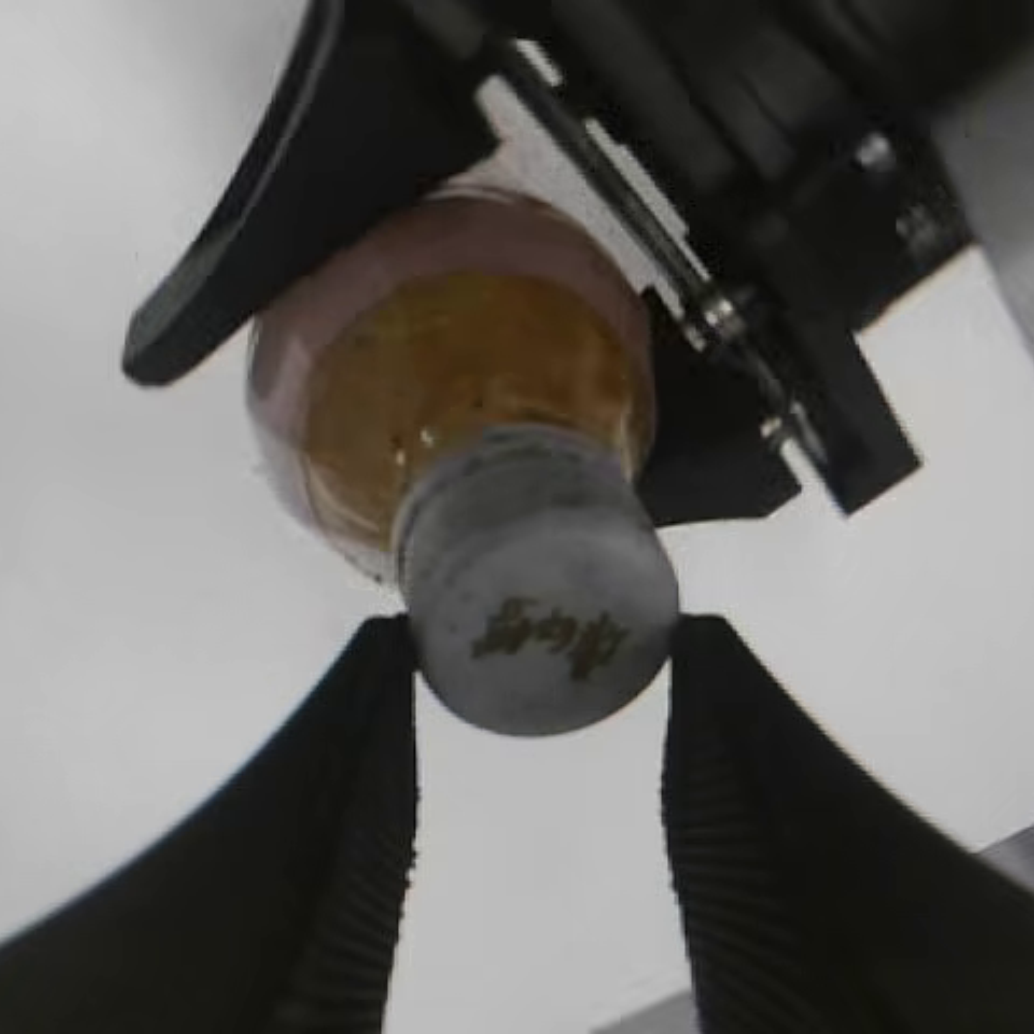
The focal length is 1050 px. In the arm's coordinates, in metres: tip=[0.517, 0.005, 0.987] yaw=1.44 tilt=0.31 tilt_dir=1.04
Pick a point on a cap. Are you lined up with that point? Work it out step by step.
Cap: at (541, 610)
Going straight down, the gripper lands at: (546, 699)
Error right in the picture ≈ -0.002 m
Error up in the picture ≈ 0.018 m
Picture right, in the arm's axes = (cos(yaw), sin(yaw)) = (cos(1.44), sin(1.44)) = (0.130, 0.991)
Picture up, in the arm's axes = (-sin(yaw), cos(yaw)) = (-0.991, 0.130)
Move = error right · picture right + error up · picture up = -0.002 · (0.130, 0.991) + 0.018 · (-0.991, 0.130) = (-0.018, 0.000) m
Target = tip + move = (0.517, 0.005) + (-0.018, 0.000) = (0.499, 0.005) m
Length of the move = √((-0.018)² + 0.000²) = 0.018 m
Lined up (within 0.02 m)? 0.018 < 0.02, so yes
